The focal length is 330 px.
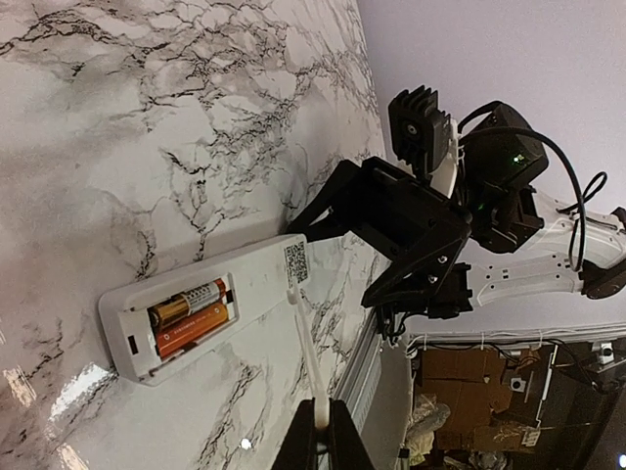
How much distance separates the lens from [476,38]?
0.557 meters

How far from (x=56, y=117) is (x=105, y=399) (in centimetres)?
10.6

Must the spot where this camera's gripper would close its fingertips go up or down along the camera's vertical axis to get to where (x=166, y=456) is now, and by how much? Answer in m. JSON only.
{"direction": "down", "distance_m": 0.046}

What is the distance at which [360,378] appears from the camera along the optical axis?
404 millimetres

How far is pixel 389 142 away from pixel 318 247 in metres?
0.465

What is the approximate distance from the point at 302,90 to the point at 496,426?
296.0 cm

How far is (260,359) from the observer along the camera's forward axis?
20.2 cm

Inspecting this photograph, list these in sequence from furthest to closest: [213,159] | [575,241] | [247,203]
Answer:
1. [575,241]
2. [247,203]
3. [213,159]

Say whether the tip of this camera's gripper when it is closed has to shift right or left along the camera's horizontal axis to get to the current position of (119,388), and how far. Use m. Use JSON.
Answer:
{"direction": "left", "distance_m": 0.080}

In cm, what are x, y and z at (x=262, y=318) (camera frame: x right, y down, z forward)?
(-3.7, 4.9, 20.8)

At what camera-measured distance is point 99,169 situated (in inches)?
4.16

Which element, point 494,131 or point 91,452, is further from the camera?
point 494,131

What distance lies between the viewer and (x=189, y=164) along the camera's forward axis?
0.154 meters

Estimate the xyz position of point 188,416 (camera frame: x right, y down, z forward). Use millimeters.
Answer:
(-64, 85, 137)

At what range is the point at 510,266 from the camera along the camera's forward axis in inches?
18.46

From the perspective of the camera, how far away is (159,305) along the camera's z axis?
0.359 feet

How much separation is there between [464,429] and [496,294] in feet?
8.377

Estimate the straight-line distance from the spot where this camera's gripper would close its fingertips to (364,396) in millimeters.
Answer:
356

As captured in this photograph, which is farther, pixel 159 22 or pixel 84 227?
pixel 159 22

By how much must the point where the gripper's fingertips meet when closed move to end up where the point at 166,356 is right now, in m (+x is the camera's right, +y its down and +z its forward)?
(-0.058, -0.010, 0.017)

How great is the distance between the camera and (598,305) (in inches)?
24.55

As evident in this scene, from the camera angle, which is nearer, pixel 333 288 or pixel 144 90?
pixel 144 90

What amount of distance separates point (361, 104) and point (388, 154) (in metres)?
0.213

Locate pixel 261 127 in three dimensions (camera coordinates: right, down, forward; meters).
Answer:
(-0.040, -0.080, 0.220)

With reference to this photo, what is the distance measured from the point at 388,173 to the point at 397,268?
0.295ft

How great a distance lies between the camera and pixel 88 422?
3.51 inches

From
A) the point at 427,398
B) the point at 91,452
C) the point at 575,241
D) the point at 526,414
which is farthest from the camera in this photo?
the point at 427,398
